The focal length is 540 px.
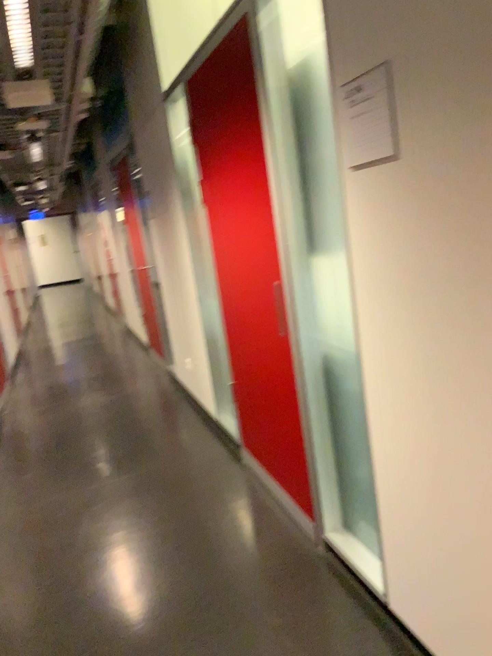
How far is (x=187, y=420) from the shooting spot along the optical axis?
4004 mm

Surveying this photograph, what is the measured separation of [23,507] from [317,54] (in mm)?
2690

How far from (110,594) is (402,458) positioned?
1.36 m

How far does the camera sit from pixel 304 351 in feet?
6.93

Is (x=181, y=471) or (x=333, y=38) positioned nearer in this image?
(x=333, y=38)

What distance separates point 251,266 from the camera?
253 centimetres

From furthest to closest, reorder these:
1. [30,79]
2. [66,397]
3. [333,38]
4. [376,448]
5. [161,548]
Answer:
[66,397], [30,79], [161,548], [376,448], [333,38]

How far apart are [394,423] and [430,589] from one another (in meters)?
0.49

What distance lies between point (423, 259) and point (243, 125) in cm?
127

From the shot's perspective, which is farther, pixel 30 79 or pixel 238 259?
pixel 30 79

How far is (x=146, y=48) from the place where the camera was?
3.45m

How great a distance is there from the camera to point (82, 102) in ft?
11.9

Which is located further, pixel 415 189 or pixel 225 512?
pixel 225 512

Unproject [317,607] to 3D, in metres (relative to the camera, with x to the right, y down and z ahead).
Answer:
(0.26, 1.02, 1.95)

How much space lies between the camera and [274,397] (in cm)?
256

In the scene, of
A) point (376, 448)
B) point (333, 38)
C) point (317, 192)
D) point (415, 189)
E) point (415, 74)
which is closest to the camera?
point (415, 74)

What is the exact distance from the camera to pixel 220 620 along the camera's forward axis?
76.9 inches

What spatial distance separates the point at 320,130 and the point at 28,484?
266cm

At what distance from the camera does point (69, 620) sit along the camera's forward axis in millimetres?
2062

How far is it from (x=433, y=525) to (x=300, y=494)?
110 cm

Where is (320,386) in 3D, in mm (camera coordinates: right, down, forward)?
(296, 259, 2133)

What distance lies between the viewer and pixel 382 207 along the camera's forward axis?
1425mm

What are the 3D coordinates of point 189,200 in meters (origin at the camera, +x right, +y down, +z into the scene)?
(-0.36, -0.78, 3.50)
